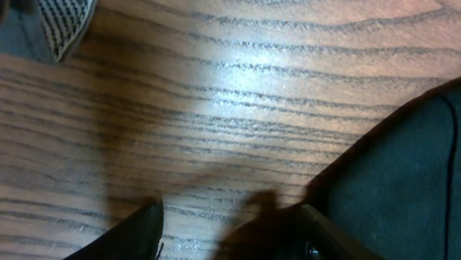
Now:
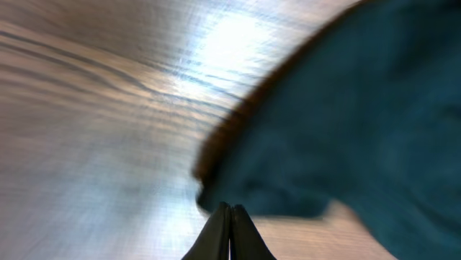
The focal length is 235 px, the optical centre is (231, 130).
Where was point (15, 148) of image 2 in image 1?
out of view
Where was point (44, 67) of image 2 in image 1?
[40, 227]
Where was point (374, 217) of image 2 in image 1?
out of view
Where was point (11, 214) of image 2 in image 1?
out of view
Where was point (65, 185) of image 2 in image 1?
out of view
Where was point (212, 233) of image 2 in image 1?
on the gripper
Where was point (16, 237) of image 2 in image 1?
out of view
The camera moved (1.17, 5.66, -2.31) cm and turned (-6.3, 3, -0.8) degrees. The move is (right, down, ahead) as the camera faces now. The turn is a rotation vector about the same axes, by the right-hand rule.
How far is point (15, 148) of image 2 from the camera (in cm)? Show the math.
Same point in image 1: out of view, so can't triangulate
Depth by eye ≈ 11.9 cm
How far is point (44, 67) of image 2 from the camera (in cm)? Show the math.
Same point in image 1: (40, 227)
Lens distortion: small
Without the rotation = (40, 227) rotated by (6.3, -3, 0.8) degrees = (25, 199)
Parallax in y = 199 - 67 = 132 px
Pixels from centre = 199 - 130 = 69 px
Depth = (focal length * move down - pixels from centre * move ahead) / parallax = (235 * 5.66 - 69 * (-2.31)) / 132 = (1330.1 - (-159.39)) / 132 = 1489.49 / 132 = 11.3 cm
